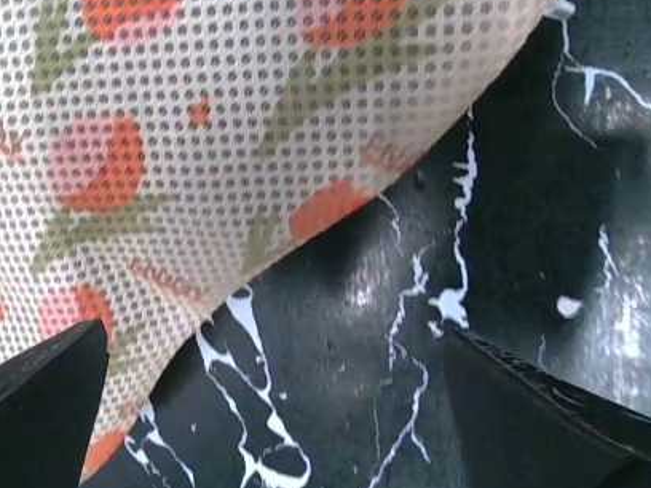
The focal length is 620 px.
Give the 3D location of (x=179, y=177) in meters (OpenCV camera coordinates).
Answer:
(-0.034, -0.015, 0.143)

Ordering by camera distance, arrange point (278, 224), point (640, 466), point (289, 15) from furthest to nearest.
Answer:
point (278, 224), point (289, 15), point (640, 466)

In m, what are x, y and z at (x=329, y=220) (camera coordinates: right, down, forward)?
(0.001, -0.005, 0.148)

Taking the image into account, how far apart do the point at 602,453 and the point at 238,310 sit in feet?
0.449

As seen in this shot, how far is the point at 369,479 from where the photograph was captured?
20.4 cm

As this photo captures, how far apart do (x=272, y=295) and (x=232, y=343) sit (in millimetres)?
24

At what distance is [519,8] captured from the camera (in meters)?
0.123

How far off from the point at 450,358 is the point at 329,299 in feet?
0.179

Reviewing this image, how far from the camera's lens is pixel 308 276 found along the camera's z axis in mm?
192

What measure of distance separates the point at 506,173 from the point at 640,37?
0.043m

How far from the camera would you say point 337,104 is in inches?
5.19

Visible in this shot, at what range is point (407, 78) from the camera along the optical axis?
12.8 centimetres

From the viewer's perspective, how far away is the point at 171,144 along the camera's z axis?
0.140 m

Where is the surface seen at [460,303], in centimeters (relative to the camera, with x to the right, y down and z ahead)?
(3.8, 1.7, 18.1)

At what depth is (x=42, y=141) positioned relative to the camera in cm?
14.5

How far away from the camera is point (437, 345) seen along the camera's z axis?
18.6 centimetres

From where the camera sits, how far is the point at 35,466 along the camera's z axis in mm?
105

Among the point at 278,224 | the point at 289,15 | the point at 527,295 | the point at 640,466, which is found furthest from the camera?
the point at 527,295

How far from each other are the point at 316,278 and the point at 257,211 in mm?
51

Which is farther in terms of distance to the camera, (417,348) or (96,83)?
(417,348)

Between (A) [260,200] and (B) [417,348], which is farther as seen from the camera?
(B) [417,348]

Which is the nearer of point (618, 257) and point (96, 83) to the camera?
point (96, 83)

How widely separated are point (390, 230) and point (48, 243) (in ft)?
0.308
